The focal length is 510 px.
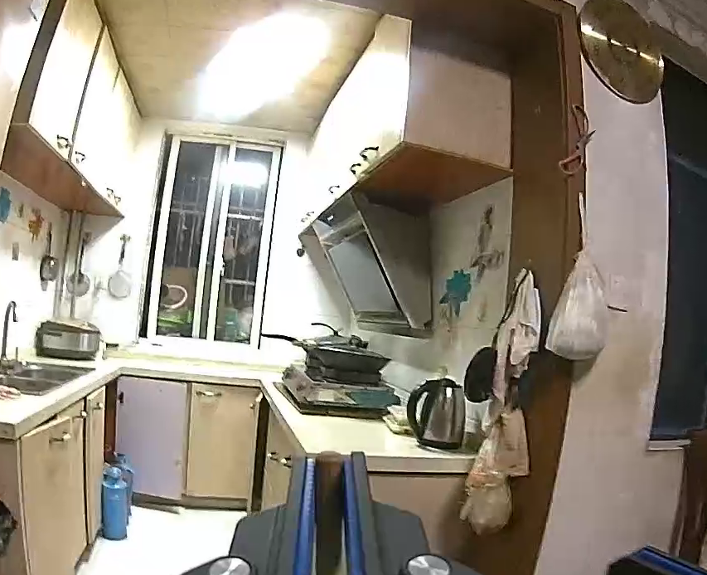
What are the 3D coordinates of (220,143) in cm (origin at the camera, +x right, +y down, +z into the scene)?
(-87.7, -98.2, 324.5)

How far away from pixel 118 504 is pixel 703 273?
2.659 m

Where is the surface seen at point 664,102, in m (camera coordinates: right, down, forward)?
(1.094, -0.685, 1.477)

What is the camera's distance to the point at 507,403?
126.2 centimetres

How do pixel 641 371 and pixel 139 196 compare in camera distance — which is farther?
pixel 139 196

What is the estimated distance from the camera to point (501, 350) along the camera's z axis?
128.2 centimetres

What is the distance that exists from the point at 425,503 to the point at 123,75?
2.480m

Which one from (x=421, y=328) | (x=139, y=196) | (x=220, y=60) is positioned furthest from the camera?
(x=139, y=196)

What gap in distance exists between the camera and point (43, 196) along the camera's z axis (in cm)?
231.4

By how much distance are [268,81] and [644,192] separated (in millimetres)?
1949

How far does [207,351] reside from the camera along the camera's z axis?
10.235 feet

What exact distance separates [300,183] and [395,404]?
74.19 inches

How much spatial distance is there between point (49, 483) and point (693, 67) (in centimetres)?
279.4

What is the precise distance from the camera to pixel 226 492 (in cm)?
260.9

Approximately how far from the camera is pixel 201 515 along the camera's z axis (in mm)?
2521

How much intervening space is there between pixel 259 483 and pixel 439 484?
1.394 metres

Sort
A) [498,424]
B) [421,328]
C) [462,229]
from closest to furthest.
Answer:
[498,424] → [462,229] → [421,328]

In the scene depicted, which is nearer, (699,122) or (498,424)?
(498,424)

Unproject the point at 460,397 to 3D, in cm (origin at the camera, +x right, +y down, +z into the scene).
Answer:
(33.8, 34.1, 155.3)

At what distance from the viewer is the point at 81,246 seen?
9.311 ft

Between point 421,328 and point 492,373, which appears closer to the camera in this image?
point 492,373

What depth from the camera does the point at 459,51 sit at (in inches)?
58.13

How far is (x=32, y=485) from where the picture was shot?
3.879 feet
